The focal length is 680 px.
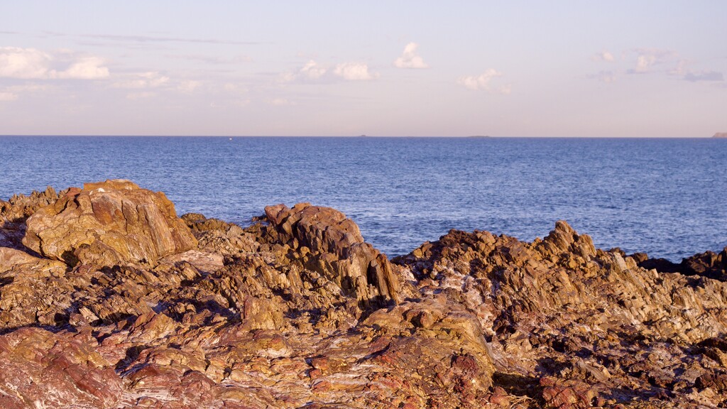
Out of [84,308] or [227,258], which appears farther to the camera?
[227,258]

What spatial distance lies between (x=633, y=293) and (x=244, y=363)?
731 inches

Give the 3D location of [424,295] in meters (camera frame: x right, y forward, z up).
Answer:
(2.36, 26.17, -3.48)

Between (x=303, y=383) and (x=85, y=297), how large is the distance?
884cm

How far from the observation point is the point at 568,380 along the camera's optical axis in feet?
62.5

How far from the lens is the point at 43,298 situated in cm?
2139

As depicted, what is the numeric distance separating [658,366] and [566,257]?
9.26m

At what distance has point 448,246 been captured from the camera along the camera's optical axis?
3244 cm

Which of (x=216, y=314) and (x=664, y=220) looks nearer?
(x=216, y=314)

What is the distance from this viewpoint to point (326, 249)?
28.3 metres

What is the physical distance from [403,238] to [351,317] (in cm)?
3980

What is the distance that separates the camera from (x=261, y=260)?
25.9 meters

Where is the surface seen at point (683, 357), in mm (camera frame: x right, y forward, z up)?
(10832, 23047, -5181)

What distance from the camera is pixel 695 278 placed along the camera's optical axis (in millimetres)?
31906

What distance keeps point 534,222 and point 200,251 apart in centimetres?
5254

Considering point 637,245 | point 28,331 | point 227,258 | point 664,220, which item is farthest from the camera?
point 664,220

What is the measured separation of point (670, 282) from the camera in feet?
98.6

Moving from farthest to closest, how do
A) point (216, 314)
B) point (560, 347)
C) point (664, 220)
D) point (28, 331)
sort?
point (664, 220) → point (560, 347) → point (216, 314) → point (28, 331)

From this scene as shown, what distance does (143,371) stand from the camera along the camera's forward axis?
15.5 metres

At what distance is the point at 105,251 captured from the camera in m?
25.3

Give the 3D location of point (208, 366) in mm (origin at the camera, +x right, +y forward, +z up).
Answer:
(-3718, 16312, -3872)

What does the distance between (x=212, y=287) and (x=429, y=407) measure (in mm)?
9782

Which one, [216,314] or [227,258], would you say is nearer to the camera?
[216,314]
